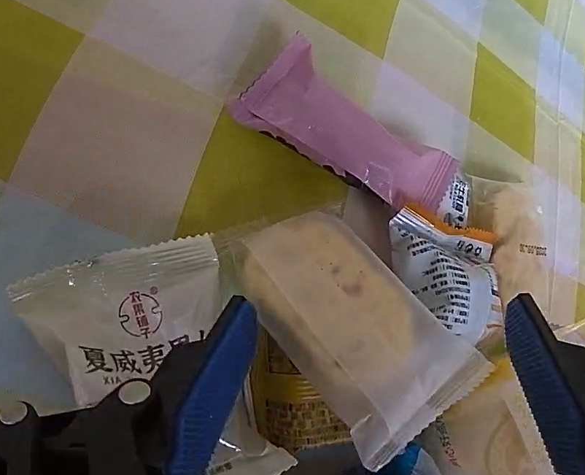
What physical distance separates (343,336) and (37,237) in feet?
0.316

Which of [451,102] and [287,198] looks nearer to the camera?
[287,198]

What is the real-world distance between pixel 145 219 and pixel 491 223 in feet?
0.469

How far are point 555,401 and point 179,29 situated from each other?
0.162 meters

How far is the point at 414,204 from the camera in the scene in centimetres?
16.0

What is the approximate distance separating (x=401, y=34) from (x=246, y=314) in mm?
157

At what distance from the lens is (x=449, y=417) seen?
14.2 cm

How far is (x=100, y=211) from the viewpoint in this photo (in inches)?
5.19

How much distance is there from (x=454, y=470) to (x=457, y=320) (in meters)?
0.056

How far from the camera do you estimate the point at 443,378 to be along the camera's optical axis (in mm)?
122

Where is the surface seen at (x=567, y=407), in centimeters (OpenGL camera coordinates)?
(5.0, -3.4, -7.0)

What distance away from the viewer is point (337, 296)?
5.04 inches

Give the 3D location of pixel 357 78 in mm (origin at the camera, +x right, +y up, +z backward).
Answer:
(26, 67, -181)

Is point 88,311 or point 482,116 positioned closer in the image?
point 88,311

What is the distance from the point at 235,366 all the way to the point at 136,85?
0.096 m

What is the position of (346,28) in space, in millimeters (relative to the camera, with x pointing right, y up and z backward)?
(21, 92, -182)

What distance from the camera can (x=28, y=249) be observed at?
0.121 meters

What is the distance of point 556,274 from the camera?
0.227 meters

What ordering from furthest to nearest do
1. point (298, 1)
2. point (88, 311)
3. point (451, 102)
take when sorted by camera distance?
point (451, 102) > point (298, 1) > point (88, 311)

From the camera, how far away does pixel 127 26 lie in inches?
5.51

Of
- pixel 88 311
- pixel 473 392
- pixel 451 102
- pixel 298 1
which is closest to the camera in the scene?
pixel 88 311

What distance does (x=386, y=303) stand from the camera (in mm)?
129

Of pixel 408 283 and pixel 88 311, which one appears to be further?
pixel 408 283
